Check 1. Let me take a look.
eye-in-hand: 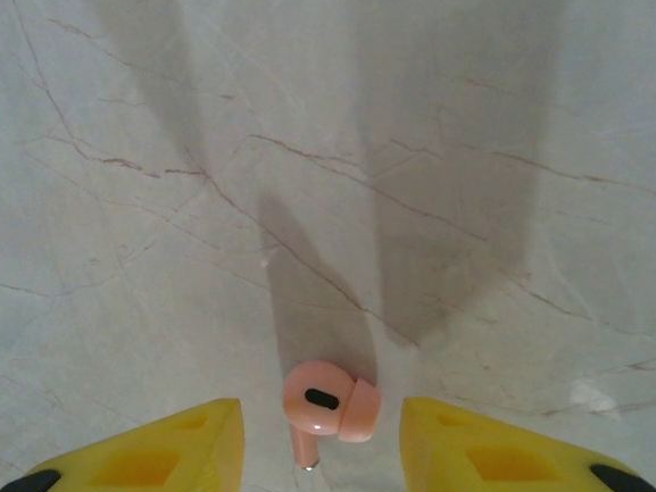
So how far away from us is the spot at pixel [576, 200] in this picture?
7.5 centimeters.

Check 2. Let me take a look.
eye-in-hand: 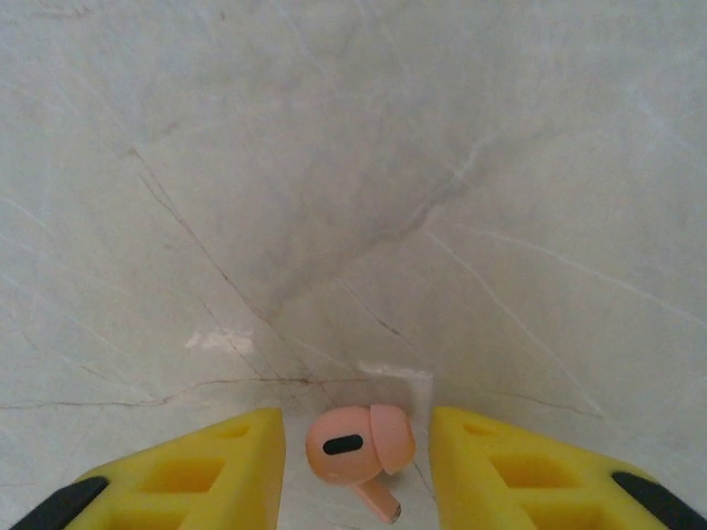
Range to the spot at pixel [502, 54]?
6.7 centimeters.

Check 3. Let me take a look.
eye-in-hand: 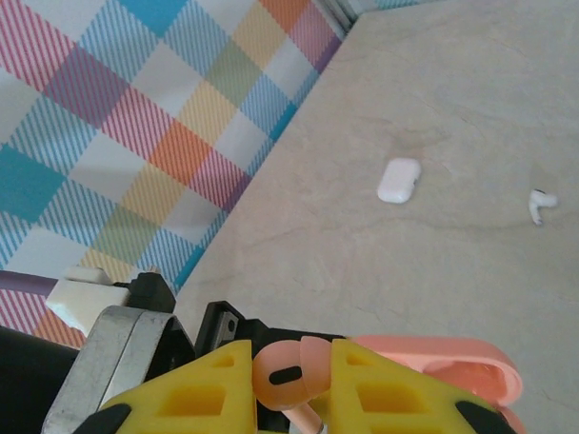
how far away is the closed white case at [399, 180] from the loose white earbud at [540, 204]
14.9 centimeters.

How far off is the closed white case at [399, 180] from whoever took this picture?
45.4 centimeters.

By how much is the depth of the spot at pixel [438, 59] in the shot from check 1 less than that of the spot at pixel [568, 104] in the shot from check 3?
31.3 centimeters.

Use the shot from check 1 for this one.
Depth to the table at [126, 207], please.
10.7 centimeters.

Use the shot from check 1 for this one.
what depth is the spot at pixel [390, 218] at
8.7 centimeters.

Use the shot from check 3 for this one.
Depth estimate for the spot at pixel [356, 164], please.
54.2 centimeters.

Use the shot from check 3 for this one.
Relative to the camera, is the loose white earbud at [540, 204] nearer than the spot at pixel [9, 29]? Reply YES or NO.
YES.

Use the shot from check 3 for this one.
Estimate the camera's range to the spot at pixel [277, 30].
70.9 centimeters.

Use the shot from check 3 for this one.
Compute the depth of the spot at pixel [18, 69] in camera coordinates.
50.1 centimeters.

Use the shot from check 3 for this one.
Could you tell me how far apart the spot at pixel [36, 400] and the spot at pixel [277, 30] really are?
70.5 centimeters.

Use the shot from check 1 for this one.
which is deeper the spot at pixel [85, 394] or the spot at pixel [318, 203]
The spot at pixel [85, 394].

